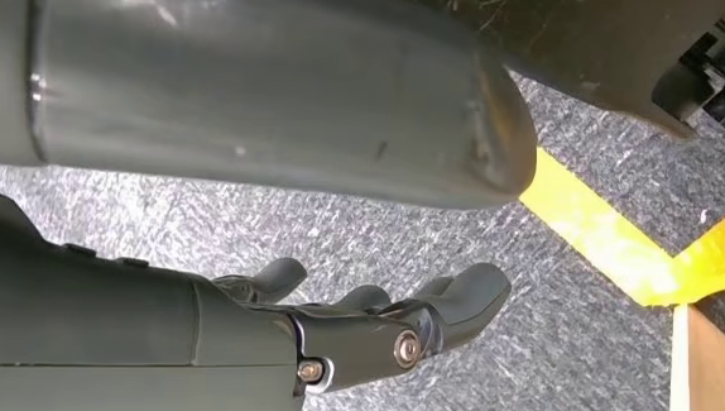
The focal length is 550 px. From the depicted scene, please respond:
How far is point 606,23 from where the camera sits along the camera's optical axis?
12.7 cm

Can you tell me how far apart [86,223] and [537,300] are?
2.740ft

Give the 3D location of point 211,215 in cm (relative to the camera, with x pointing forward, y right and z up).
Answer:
(87.4, -24.3, -1.6)

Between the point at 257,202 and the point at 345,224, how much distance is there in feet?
0.509

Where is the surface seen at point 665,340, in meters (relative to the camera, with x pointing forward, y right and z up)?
(0.583, 0.326, -0.146)

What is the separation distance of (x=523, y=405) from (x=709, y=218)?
0.306 metres

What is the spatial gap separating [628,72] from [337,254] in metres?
0.645

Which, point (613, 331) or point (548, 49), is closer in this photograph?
point (548, 49)

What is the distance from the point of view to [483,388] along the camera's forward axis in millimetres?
696

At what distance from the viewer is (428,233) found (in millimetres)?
698

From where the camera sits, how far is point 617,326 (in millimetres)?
604

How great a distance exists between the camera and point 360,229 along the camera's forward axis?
746 millimetres

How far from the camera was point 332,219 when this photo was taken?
764mm

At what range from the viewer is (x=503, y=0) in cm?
10.9

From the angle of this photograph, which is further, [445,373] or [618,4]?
[445,373]

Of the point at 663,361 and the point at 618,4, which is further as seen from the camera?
the point at 663,361

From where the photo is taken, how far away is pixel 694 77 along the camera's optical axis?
20.0cm

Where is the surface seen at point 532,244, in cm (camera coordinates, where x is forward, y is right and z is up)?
(63.4, 19.8, -4.6)

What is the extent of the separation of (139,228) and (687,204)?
32.93 inches

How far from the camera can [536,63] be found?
0.416 ft

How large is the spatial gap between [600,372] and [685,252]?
0.548 ft
